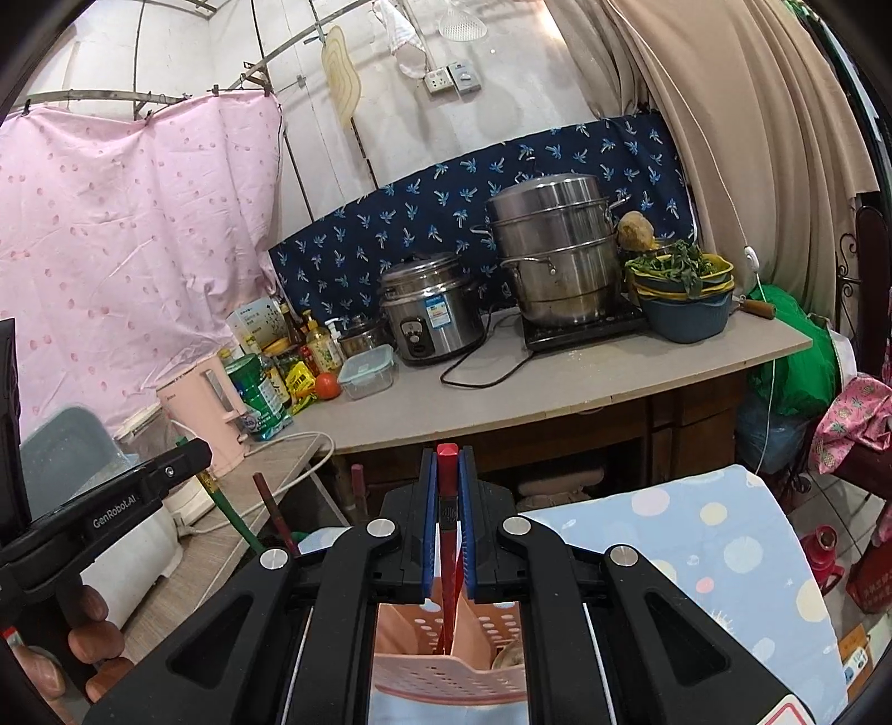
[request] Does the width of the rice cooker exceed 10 centimetres?
A: No
B: Yes
[reply] B
[request] What is the true 3D distance from the rice cooker at (428, 300) to the red chopstick at (280, 525)?
A: 66.9 centimetres
B: 103.7 centimetres
[reply] A
[request] Camera distance of the red chopstick at (280, 525)?
A: 49.4 centimetres
B: 15.8 centimetres
C: 33.8 centimetres
D: 23.1 centimetres
[reply] D
